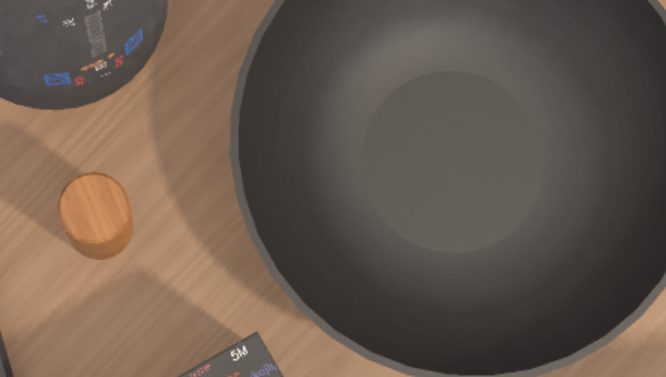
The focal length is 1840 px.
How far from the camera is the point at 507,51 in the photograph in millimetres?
715

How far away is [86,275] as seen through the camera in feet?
2.278

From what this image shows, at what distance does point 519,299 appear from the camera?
694 mm

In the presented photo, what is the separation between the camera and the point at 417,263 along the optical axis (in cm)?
70.1

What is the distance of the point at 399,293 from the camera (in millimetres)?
693
